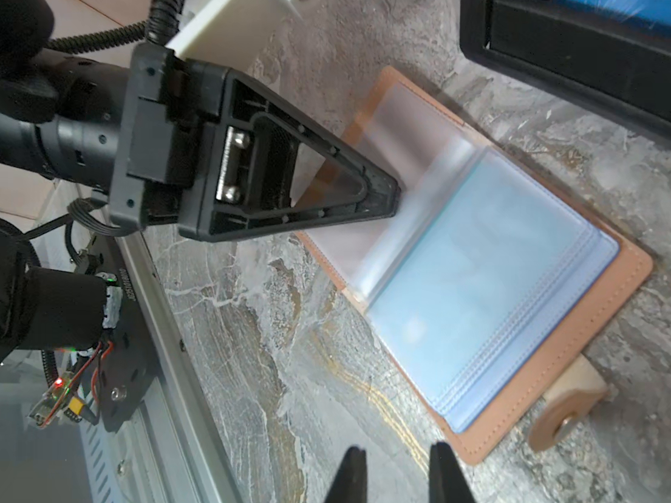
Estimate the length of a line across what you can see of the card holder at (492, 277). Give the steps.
Physical span ≈ 9.7 cm
Opposite edges: (376, 333), (520, 167)
Span in pixels = √((520 - 376)² + (333 - 167)²) = 220 px
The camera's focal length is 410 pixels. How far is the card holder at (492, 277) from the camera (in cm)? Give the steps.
Distance = focal length × physical span / span in pixels = 410 × 9.7 / 220 = 18.1 cm
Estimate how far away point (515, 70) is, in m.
0.163
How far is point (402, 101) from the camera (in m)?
0.225
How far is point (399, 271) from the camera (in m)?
0.198
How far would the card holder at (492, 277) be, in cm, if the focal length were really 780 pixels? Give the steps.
Distance = focal length × physical span / span in pixels = 780 × 9.7 / 220 = 34.4 cm
